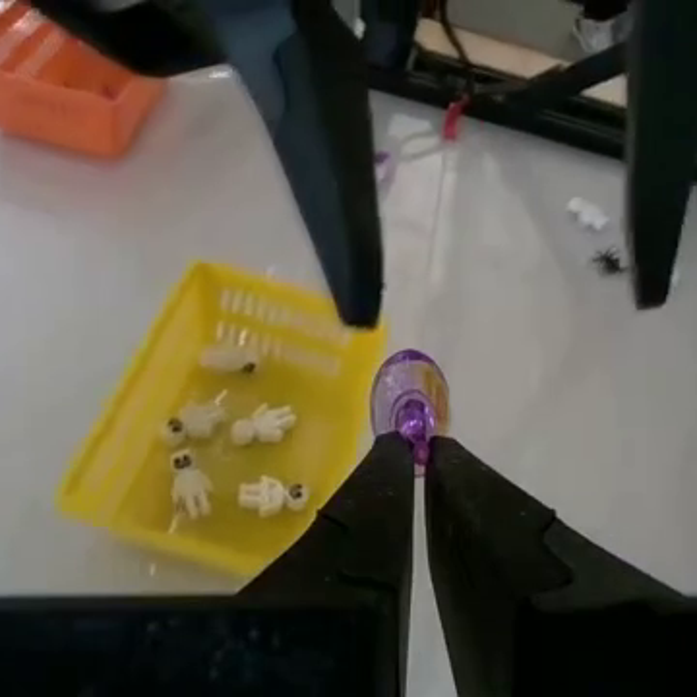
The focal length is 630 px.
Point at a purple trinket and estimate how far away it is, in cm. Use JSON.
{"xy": [411, 395], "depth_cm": 11.6}
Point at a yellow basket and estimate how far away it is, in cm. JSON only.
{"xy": [134, 434], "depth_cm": 29.8}
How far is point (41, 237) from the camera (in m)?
0.40
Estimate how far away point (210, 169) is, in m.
0.47
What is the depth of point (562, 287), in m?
0.47
